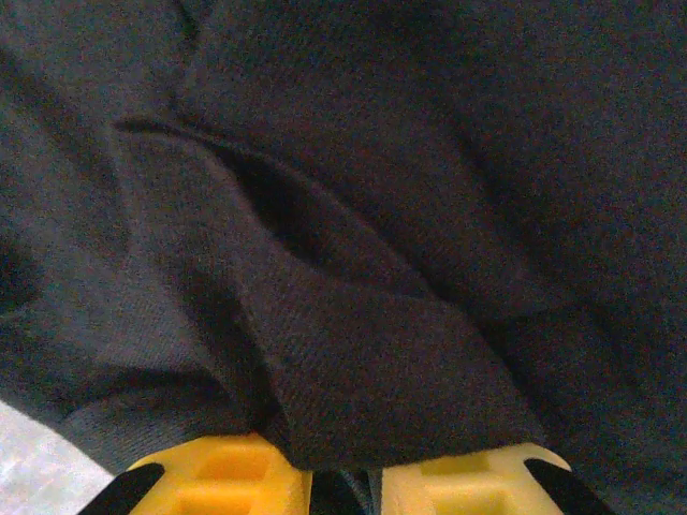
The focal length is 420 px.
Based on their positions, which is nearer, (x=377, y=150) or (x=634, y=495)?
(x=377, y=150)

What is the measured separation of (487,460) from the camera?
0.065 m

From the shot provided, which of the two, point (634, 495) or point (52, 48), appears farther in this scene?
point (634, 495)

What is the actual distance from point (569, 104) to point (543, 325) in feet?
0.140

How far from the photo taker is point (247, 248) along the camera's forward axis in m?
0.077

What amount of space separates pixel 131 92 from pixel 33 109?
24 millimetres

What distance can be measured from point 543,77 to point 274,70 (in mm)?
46

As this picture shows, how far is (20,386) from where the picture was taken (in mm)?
105

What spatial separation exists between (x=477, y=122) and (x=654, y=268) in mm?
45

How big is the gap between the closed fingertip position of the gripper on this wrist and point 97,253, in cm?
6.6

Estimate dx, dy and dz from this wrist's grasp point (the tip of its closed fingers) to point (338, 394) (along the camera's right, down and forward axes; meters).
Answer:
(-0.001, -0.012, -0.023)

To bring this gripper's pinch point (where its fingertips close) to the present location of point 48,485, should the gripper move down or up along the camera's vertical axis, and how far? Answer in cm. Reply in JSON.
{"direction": "down", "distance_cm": 4.2}

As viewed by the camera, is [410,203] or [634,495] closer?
[410,203]

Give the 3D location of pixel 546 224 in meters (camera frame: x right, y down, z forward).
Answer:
(0.040, -0.006, 0.080)

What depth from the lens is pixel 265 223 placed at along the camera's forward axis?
76 mm

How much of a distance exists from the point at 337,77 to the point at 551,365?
0.071 meters

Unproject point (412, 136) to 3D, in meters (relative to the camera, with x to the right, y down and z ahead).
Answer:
(0.013, -0.022, 0.075)

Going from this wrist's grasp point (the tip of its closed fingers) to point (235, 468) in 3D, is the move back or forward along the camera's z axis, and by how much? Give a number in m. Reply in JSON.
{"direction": "back", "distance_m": 0.022}

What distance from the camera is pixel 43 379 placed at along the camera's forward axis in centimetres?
10.5

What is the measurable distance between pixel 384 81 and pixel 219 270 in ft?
0.154

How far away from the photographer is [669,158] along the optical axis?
0.074m

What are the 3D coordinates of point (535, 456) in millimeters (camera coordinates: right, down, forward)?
(30, 30, 64)

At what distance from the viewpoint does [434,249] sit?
3.16 inches

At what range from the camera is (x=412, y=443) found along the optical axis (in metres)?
0.066

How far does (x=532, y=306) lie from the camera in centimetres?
8.3
